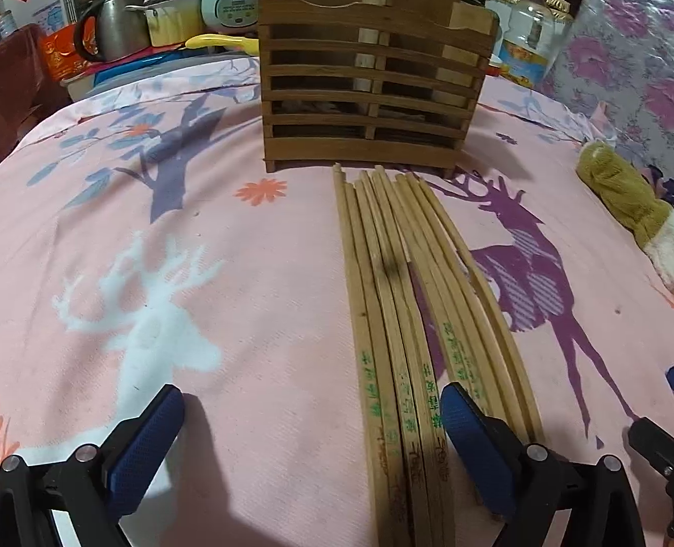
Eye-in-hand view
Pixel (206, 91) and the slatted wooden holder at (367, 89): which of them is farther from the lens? Pixel (206, 91).
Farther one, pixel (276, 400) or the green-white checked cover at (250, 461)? I don't see the green-white checked cover anywhere in the frame.
